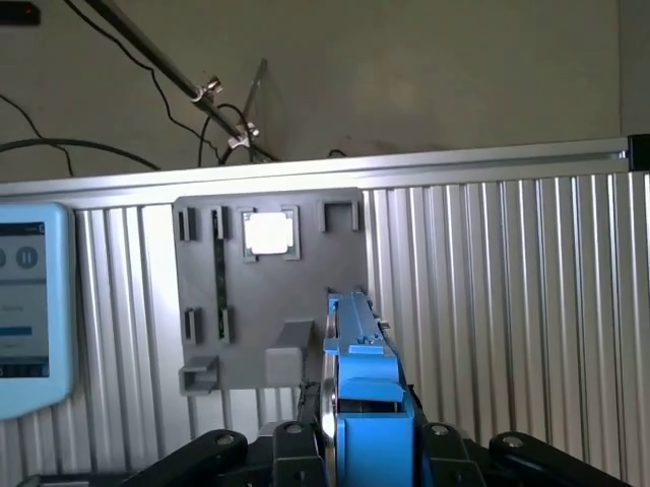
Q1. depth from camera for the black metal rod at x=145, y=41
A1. ~446 millimetres

